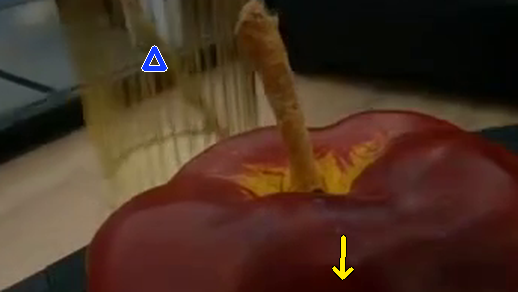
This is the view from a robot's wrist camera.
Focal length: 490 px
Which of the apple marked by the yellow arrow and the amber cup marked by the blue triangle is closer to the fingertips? The apple
